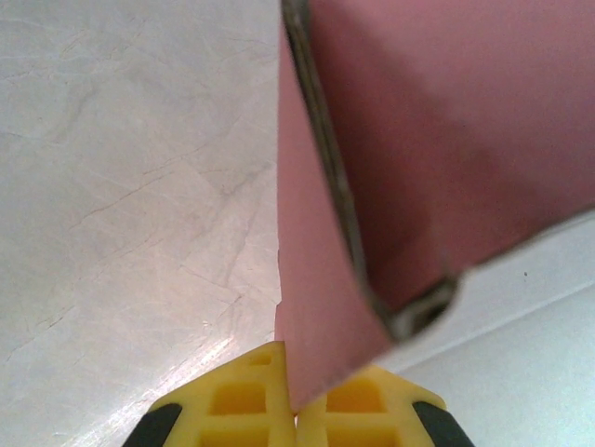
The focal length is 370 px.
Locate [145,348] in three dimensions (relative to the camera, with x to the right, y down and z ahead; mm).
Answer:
(-98, 82, 241)

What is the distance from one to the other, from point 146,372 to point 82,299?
67 mm

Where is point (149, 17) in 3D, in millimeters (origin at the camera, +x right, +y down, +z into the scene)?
(-94, -136, 237)

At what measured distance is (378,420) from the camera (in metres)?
0.059

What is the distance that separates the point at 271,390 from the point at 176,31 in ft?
0.840

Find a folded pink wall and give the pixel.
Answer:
(437, 140)

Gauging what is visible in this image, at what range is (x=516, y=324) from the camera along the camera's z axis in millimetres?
176

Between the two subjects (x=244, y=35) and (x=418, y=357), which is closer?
(x=418, y=357)

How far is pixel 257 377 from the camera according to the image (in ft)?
0.236

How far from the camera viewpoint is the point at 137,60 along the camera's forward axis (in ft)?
0.763

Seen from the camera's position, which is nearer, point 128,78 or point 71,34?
point 71,34

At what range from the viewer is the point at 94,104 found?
217 millimetres

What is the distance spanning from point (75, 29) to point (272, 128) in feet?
0.494

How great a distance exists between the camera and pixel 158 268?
246 mm

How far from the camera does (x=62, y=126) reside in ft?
0.676

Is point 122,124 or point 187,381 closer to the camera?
point 122,124

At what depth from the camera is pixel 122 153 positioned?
22.8cm

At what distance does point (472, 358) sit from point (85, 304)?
215mm
